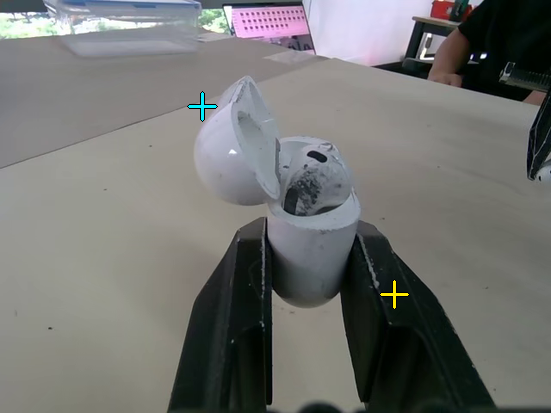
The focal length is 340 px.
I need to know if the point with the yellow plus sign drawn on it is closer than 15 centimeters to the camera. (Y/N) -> Y
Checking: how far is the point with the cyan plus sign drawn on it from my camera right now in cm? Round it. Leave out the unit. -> 35
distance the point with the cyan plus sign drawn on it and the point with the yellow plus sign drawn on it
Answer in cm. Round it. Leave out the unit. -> 32
